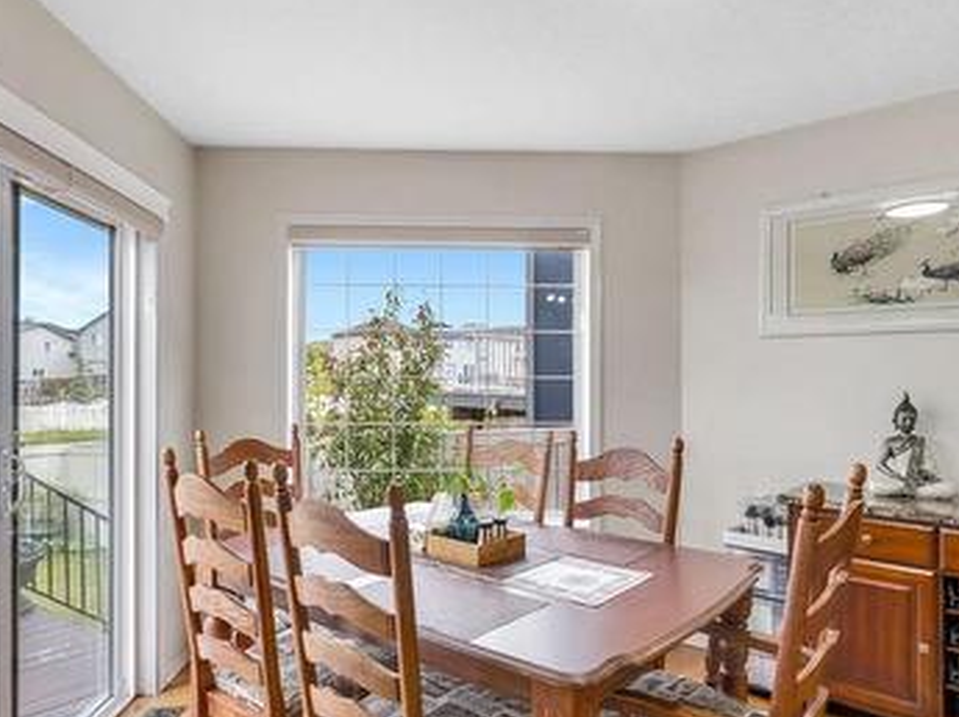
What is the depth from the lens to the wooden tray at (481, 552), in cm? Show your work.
Opposite edges: (425, 551), (525, 548)
Real size across the line of sight ≈ 28.8 cm
Apparent size = √((525 − 425)² + (551 − 548)²) = 100 px
Focal length ≈ 690 px
Distance = focal length × real size / apparent size = 690 × 28.8 / 100 = 198.7 cm
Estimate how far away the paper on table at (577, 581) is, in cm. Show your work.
Opposite edges: (504, 588), (651, 574)
Real size across the line of sight ≈ 38.9 cm
Apparent size = √((651 − 504)² + (588 − 574)²) = 148 px
Distance = focal length × real size / apparent size = 690 × 38.9 / 148 = 181.4 cm
